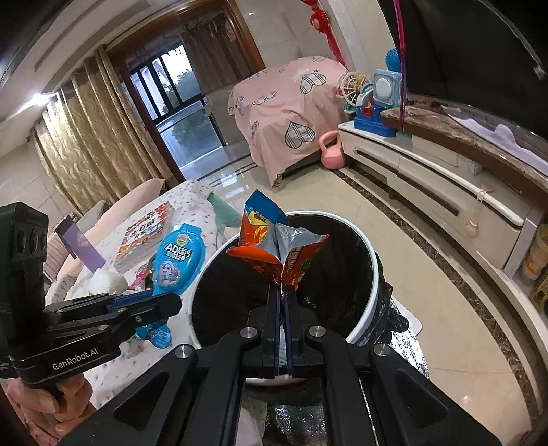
Q1. I'd like the distance from the camera to the spot at (200, 317). Round it.
A1. approx. 0.2m

Q2. Say the depth of the spot at (306, 132). Round it.
A2. approx. 1.2m

Q3. As seen in the photo, which lies farther from the camera: the spot at (206, 92) or the spot at (383, 177)?
A3. the spot at (206, 92)

Q4. I want to know how far the spot at (283, 142) is from the camera. Round it.
A4. approx. 1.3m

Q5. Which one is more in the foreground, the spot at (339, 94) or the spot at (103, 161)?
A5. the spot at (339, 94)

